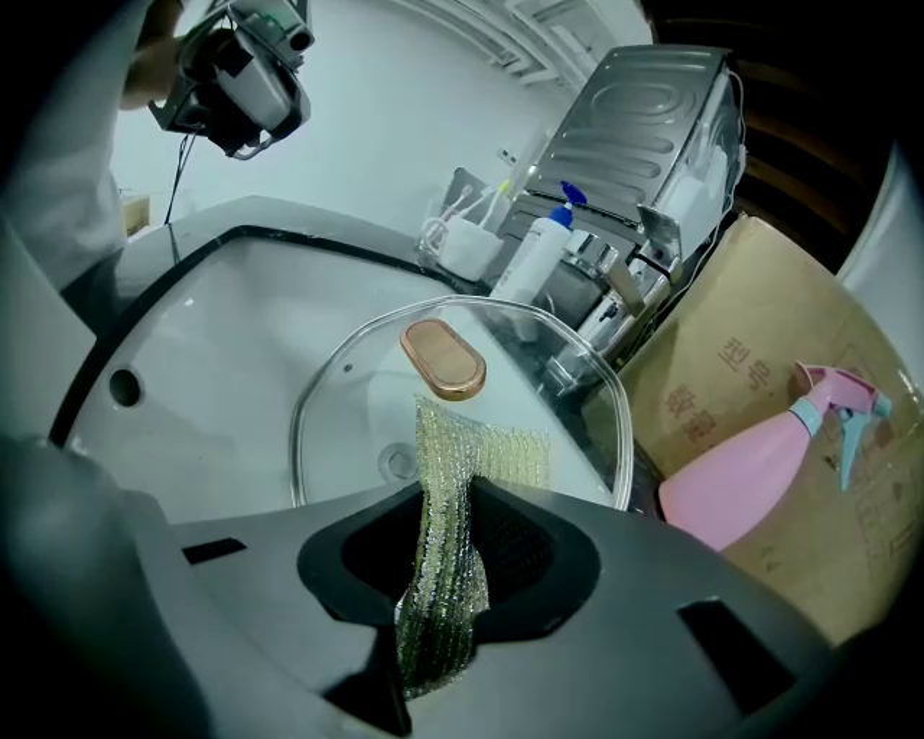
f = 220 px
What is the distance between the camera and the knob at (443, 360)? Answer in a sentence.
Measured from the camera, the knob at (443, 360) is 132 mm away.
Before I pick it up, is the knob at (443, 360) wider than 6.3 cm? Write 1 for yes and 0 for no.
0
